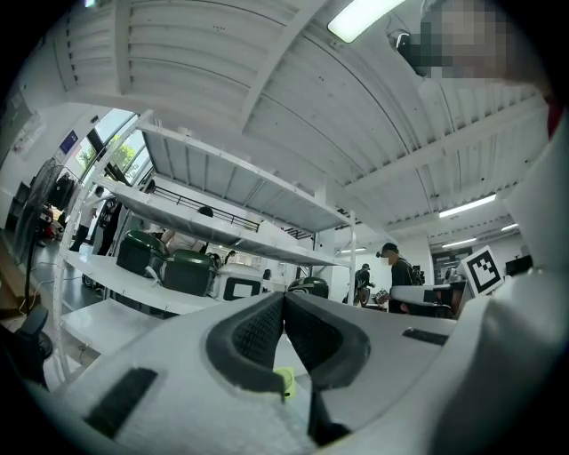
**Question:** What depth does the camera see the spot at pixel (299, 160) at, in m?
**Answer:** 1.89 m

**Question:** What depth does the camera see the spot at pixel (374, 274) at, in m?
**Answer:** 3.89 m

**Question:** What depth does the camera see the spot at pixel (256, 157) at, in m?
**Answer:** 1.62 m

